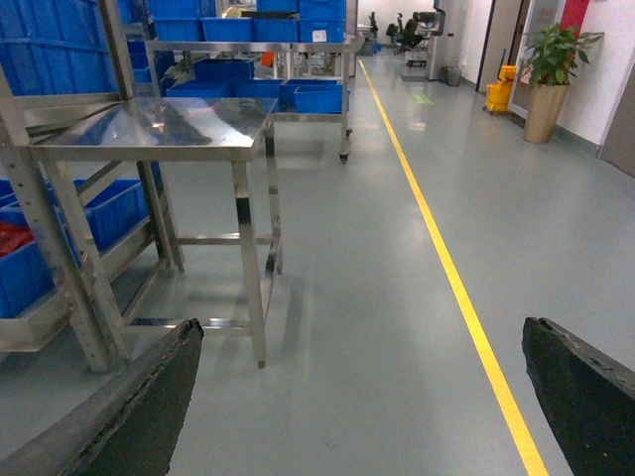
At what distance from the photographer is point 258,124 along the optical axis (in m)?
1.157

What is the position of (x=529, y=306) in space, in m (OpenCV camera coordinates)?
(0.877, 0.259, 1.692)

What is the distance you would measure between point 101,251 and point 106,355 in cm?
39.9

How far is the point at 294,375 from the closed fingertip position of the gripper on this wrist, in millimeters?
1333

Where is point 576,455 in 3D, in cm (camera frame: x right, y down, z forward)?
(5.3, 4.4, 8.4)

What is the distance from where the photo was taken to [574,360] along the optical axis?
83mm

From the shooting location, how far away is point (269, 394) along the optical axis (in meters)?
1.290

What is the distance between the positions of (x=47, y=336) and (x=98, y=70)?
3.065 feet

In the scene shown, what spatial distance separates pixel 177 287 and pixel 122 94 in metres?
0.821

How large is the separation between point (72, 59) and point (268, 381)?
4.046 ft

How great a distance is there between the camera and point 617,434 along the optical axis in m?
0.073

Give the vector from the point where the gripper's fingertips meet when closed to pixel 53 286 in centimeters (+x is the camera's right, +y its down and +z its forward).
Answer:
(-84.1, 10.0, 111.9)

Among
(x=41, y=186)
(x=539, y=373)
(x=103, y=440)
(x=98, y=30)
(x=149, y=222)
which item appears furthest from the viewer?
(x=149, y=222)

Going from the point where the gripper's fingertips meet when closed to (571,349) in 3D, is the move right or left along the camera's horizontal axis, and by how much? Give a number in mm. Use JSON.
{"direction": "right", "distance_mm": 46}

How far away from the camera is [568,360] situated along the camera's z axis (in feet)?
0.277

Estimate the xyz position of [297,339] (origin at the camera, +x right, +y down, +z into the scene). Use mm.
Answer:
(-101, 355, 1513)

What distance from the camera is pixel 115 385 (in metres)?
0.075

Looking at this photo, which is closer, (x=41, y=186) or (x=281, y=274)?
(x=41, y=186)

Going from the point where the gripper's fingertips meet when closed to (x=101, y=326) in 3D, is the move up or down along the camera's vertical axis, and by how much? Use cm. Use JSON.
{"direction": "down", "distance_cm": 24.7}

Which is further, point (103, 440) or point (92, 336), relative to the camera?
point (92, 336)

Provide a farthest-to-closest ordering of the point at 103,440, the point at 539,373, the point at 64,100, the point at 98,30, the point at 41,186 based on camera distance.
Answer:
the point at 98,30 → the point at 64,100 → the point at 41,186 → the point at 539,373 → the point at 103,440

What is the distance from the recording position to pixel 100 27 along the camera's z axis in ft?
4.624

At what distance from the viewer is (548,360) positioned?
91 mm

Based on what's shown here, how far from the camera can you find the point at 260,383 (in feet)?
4.365

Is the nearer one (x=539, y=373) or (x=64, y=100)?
(x=539, y=373)

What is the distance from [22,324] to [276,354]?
76.2cm
